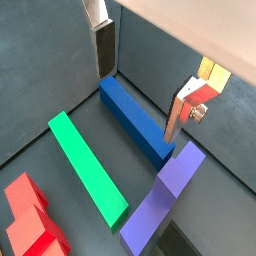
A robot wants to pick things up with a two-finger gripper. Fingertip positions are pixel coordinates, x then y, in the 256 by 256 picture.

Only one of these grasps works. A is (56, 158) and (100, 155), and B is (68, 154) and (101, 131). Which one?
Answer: A

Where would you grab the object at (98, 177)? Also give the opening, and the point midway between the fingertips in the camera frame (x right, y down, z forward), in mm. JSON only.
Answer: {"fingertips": [[72, 181], [98, 156]], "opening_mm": 59, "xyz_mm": [-74, 56, 297]}

